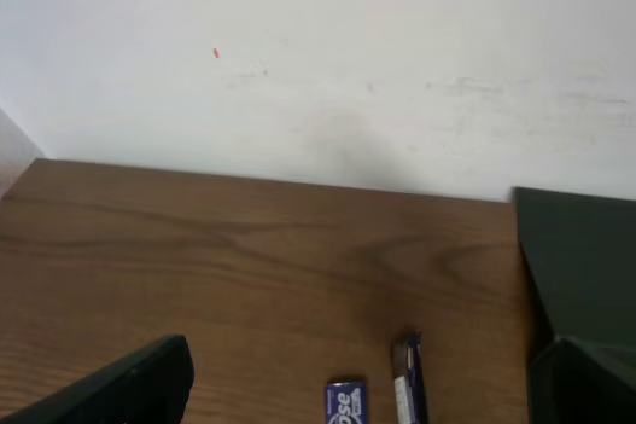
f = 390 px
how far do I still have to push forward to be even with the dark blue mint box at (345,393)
184 mm
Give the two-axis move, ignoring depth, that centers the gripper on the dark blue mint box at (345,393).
Left 21 mm, then down 235 mm
